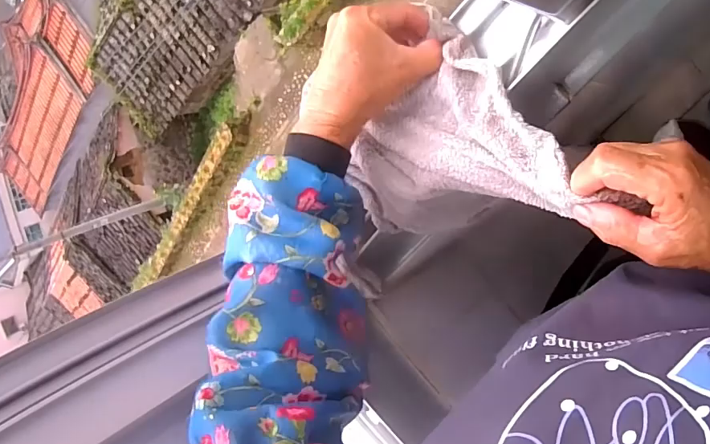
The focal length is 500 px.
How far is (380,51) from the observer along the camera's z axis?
1.107 ft

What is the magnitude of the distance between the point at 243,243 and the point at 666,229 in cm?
25.9

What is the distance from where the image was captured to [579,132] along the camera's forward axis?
0.968m

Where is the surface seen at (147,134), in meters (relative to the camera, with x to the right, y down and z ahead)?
(-3.458, -1.422, 7.563)

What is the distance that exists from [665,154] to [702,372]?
120 millimetres

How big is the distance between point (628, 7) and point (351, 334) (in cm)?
31.7

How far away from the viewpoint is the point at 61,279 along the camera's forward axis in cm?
745.0

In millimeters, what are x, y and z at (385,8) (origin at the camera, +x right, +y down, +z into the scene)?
(17, -156, 340)

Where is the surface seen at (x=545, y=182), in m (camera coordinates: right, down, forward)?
(0.119, -0.026, 0.296)

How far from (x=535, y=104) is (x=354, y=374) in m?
0.231

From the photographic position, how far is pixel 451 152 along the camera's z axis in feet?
1.122

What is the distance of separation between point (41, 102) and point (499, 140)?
8.847 m

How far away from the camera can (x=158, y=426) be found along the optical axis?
317 millimetres

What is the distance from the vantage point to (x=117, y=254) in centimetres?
756.4

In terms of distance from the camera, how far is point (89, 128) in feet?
23.321

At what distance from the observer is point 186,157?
26.855 feet

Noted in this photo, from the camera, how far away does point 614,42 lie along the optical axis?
1.037 ft
